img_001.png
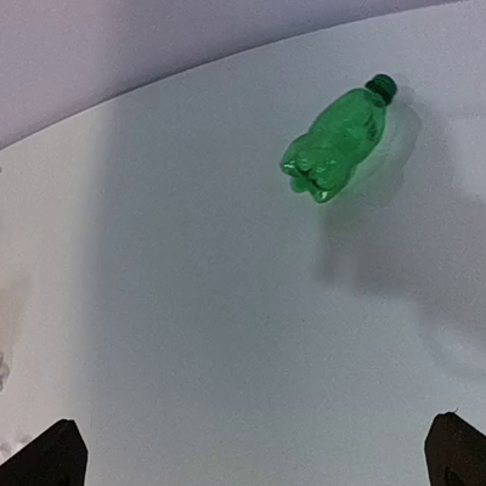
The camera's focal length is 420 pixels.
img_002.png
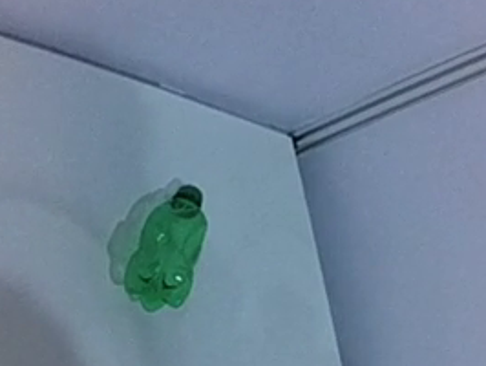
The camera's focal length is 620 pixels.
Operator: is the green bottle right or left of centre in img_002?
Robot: Left
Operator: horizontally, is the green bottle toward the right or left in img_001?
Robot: Right
